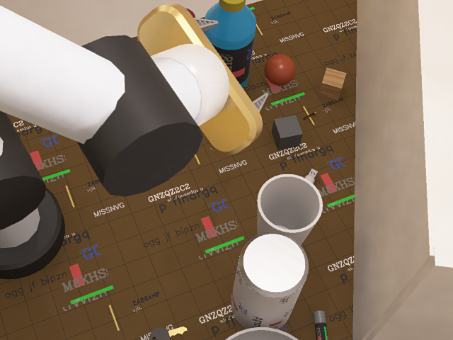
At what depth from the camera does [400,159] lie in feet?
2.071

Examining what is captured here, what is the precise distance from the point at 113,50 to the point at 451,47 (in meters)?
0.298

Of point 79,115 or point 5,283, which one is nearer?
point 79,115

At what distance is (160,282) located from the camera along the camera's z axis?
0.763m

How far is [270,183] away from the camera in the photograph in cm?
72.0

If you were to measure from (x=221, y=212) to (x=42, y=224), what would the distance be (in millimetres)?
202

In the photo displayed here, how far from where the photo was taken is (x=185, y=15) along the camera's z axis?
0.637 meters

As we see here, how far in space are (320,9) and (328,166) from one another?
253mm

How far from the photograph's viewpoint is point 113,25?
85.07 inches

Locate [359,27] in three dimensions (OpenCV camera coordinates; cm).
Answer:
(17.9, -19.1, 93.8)

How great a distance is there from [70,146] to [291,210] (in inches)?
10.99

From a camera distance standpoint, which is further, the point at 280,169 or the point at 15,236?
the point at 280,169

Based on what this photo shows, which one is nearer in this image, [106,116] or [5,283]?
[106,116]

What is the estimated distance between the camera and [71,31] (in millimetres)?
2140

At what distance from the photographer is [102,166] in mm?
492

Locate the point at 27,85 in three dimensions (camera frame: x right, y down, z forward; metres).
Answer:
(-0.128, -0.055, 0.450)

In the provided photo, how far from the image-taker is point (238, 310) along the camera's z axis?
714 millimetres
